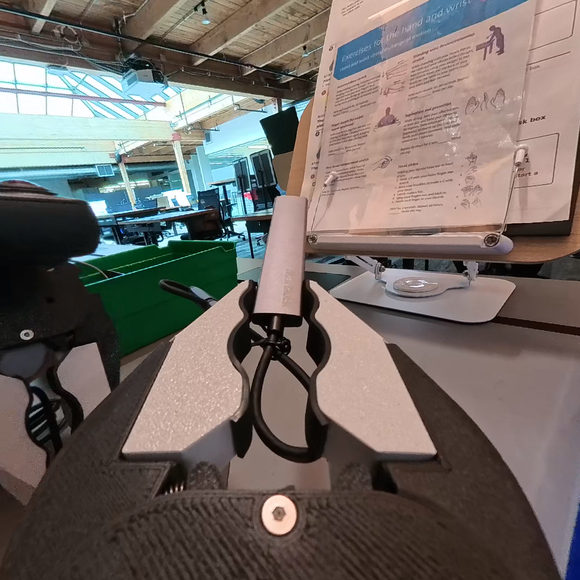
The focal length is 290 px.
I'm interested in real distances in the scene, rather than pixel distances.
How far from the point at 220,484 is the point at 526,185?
13.66 inches

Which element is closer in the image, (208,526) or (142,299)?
(208,526)

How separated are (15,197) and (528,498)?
27.6 cm

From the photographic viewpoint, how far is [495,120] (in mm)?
308

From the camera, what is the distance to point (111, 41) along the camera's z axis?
4717 millimetres

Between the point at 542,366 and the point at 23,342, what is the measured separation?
0.383m

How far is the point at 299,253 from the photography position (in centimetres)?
15.1

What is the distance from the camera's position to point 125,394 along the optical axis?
0.072 m

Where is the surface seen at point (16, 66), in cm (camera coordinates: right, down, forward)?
(-417.3, -335.0, 454.8)

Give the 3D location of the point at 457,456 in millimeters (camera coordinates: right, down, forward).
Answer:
(35, 36, 62)

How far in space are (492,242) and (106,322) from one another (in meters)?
0.326

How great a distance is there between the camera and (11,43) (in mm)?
3826

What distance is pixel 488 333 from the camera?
0.321 m

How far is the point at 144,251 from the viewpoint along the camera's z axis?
564 mm

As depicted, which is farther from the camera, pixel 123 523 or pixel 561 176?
pixel 561 176

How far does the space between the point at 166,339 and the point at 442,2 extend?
52.0 centimetres

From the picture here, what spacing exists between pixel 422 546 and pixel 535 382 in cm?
27.1

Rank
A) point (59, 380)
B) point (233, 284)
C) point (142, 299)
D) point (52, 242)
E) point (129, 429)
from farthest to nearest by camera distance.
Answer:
point (233, 284) > point (142, 299) > point (59, 380) > point (52, 242) > point (129, 429)

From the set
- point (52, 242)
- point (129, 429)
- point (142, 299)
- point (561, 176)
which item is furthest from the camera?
point (142, 299)

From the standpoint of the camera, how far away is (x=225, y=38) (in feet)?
16.862

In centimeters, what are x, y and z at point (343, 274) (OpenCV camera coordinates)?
(10.2, -2.7, 59.1)

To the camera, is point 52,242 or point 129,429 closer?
point 129,429

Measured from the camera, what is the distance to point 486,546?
48 mm
